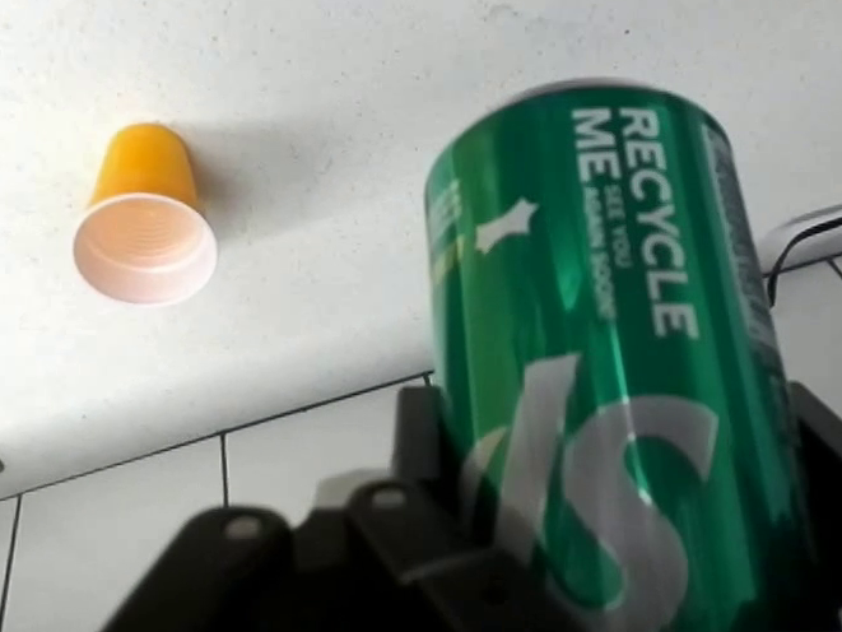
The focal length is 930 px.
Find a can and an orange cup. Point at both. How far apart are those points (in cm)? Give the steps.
Can: pixel (603, 321), depth ≈ 13.3 cm
Orange cup: pixel (139, 221), depth ≈ 62.9 cm
Offset across the image ≈ 23.4 cm
Depth offset = 62.9 − 13.3 = 49.6 cm
Total distance = √(offset across the image² + depth offset²) = √(23.4² + 49.6²) = 54.8 cm
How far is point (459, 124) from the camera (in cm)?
71.9
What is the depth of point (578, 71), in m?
0.708
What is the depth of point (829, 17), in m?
0.720
